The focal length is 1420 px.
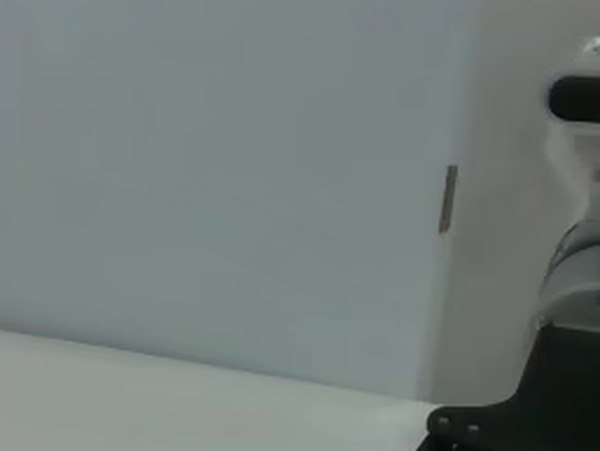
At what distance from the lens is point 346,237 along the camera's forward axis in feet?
3.005

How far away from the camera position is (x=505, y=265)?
93.5cm

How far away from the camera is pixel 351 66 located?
90.0 centimetres

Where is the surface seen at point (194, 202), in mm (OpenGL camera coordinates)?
(-68, 15, -926)

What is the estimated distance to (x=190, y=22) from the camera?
35.75 inches

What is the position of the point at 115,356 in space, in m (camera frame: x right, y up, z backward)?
(-0.121, -0.086, -0.930)

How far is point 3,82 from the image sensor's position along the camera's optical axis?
0.932m

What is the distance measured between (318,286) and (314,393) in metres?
0.071

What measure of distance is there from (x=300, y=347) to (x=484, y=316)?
12.2cm

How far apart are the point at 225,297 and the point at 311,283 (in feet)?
0.190

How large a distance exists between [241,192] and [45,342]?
0.167 m

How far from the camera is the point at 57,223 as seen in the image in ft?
3.086

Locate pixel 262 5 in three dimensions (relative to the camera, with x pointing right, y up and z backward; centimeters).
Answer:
(-2.4, 13.7, -90.1)

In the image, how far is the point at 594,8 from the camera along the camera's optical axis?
2.973 feet

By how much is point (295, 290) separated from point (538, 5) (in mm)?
232

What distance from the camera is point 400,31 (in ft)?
2.928

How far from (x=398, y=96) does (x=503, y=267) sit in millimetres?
134

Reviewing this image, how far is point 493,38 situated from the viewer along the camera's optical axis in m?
0.907
